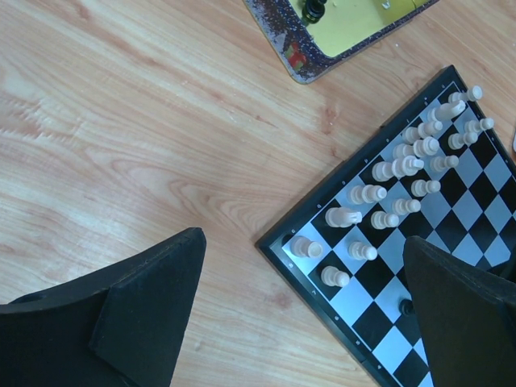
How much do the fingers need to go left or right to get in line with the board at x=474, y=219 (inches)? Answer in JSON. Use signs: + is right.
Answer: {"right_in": 7.0}
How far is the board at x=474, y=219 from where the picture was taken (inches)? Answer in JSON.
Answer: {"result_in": 14.4}
